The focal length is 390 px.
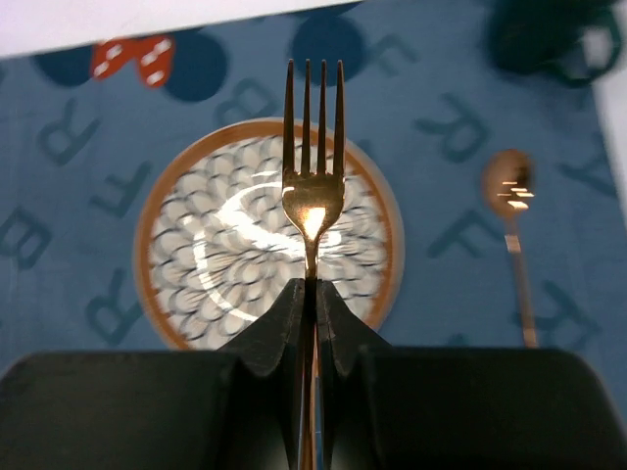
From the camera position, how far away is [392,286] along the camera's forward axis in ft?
0.926

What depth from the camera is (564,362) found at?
0.106ft

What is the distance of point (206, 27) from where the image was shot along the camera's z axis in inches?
14.36

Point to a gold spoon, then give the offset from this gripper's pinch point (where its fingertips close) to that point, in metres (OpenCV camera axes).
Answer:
(511, 210), offset (0.165, -0.040, 0.164)

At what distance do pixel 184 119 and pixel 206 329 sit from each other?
18.9cm

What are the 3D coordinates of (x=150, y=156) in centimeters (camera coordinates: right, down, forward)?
(-14.5, -7.0, 34.8)

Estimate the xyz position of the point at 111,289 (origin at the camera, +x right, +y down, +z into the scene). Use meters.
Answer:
(-0.172, 0.048, 0.331)

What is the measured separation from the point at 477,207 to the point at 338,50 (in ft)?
0.610

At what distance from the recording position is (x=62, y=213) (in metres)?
0.347

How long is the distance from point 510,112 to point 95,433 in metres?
0.371

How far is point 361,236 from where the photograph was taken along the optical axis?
0.307 m

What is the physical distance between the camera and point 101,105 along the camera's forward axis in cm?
36.1

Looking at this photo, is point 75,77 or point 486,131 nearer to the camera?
point 486,131

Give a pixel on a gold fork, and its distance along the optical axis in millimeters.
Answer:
(313, 187), 143 millimeters

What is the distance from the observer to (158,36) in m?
0.368

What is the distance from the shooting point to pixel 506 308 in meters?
0.302

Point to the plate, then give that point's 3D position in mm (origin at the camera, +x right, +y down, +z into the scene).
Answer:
(226, 255), at (-70, 18, 323)

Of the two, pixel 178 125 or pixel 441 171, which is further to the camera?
pixel 178 125

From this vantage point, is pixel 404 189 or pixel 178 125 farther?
pixel 178 125

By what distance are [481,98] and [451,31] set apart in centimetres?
6.9
